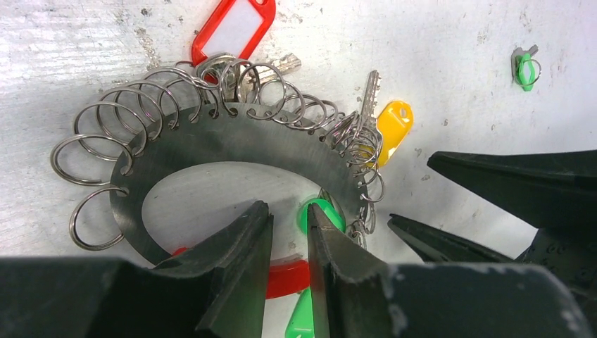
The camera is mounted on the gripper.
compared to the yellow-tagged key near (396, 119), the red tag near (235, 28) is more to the left in this shot.
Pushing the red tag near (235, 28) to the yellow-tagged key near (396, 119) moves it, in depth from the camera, farther
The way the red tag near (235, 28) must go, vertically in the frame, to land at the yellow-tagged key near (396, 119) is down.
